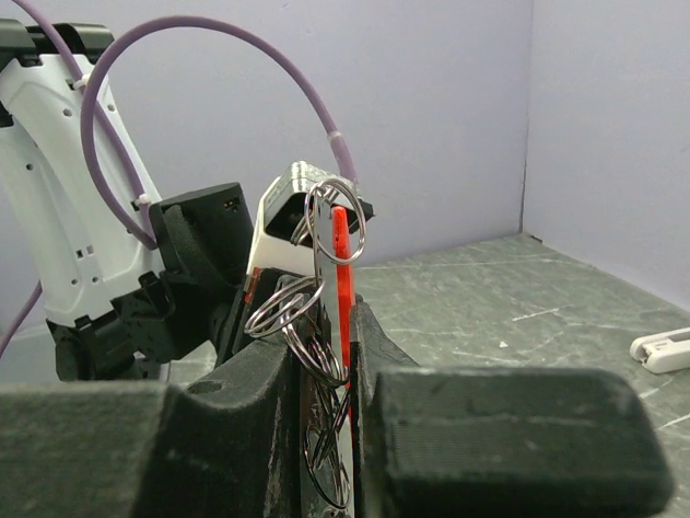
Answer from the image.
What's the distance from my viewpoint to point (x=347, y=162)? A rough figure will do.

Approx. 27 centimeters.

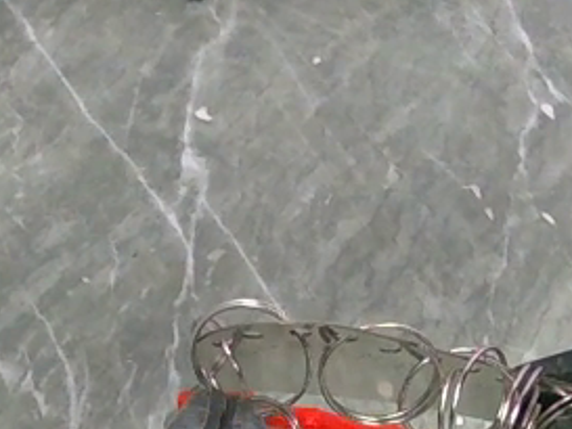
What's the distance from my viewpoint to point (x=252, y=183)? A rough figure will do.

Approx. 42 centimeters.

